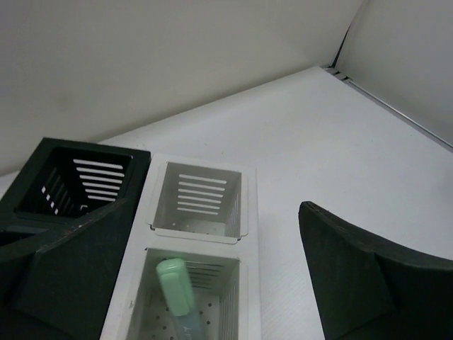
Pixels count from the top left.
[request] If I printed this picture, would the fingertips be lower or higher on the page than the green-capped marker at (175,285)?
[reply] higher
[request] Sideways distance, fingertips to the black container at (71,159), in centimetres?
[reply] 15.0 left
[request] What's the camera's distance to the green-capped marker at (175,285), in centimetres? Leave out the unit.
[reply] 21.7
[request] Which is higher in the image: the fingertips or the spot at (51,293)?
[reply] the fingertips
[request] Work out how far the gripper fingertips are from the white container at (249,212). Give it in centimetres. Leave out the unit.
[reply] 10.6
